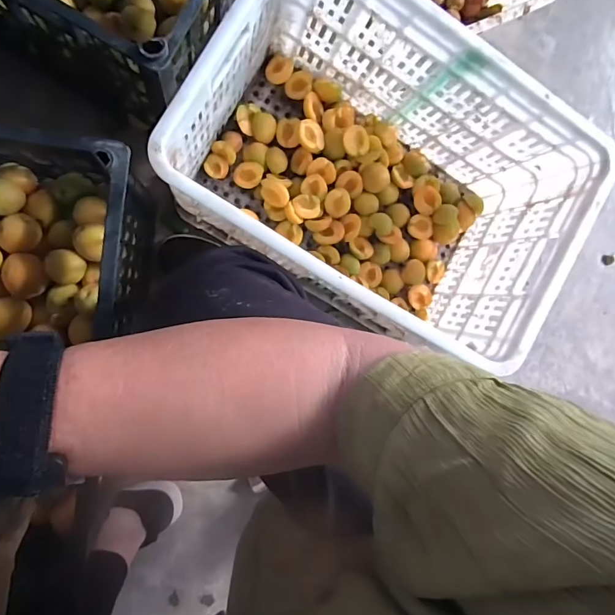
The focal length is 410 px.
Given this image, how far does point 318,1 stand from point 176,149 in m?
0.29

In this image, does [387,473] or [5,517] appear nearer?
[387,473]

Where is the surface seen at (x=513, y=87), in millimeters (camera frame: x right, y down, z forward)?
(262, -284, 536)

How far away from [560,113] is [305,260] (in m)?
0.39

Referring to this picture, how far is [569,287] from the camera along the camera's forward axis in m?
0.89

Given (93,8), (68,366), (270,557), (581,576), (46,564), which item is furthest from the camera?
(93,8)

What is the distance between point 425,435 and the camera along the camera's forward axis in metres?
0.17

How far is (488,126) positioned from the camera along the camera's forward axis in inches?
24.47

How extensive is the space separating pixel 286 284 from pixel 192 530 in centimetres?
60.8

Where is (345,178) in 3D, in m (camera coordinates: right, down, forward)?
(0.065, -0.229, 0.719)

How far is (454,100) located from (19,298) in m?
0.65

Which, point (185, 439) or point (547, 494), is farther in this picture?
point (185, 439)

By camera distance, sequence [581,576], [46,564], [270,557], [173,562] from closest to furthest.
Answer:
1. [581,576]
2. [270,557]
3. [46,564]
4. [173,562]

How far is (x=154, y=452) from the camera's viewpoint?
0.18 metres

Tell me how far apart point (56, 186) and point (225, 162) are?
27.3 centimetres

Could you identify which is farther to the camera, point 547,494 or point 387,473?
point 387,473

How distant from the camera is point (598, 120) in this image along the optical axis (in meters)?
0.88

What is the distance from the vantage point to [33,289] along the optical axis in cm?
48.8

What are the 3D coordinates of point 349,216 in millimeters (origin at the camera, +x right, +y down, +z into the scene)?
(72, -163, 730)

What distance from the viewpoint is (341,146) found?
0.70m

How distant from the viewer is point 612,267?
0.91 meters

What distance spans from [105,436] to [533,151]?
692mm

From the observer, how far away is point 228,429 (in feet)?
0.60
